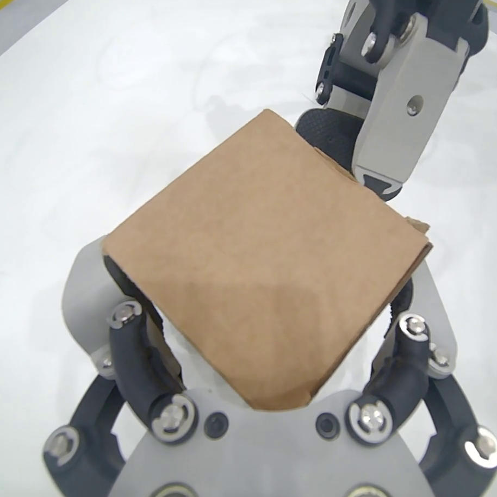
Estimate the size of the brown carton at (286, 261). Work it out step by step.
Actual size ≈ 8.2 cm
Opposite edges: (194, 165), (358, 337)
Size in pixels = √((358 - 194)² + (337 - 165)²) = 238 px
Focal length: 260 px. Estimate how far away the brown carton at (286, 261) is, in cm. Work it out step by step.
Depth = focal length · actual size / size in pixels = 260 · 8.2 / 238 = 9.0 cm
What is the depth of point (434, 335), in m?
0.083
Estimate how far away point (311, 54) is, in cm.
28.2
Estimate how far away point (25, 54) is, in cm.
22.2
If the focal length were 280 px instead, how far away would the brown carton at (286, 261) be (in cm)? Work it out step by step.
Depth = focal length · actual size / size in pixels = 280 · 8.2 / 238 = 9.6 cm
